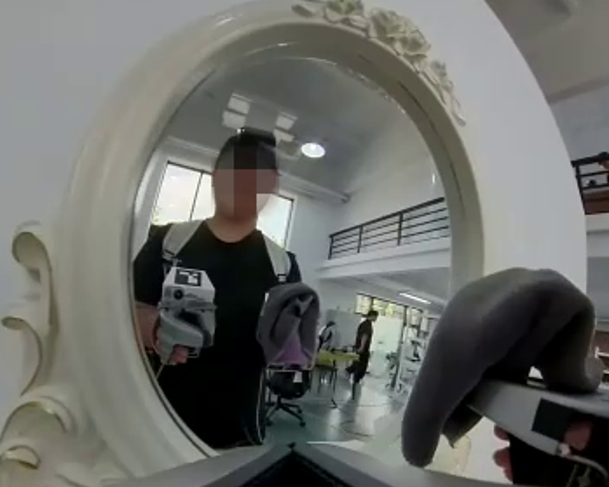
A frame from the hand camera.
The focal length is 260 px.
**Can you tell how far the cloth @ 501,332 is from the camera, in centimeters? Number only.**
11.2

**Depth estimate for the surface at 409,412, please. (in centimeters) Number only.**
12.0

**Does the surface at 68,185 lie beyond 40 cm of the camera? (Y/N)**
N

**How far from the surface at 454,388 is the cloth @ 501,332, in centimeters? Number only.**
3.8

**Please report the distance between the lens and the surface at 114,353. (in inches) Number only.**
5.8

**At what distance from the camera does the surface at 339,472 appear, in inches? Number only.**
2.5

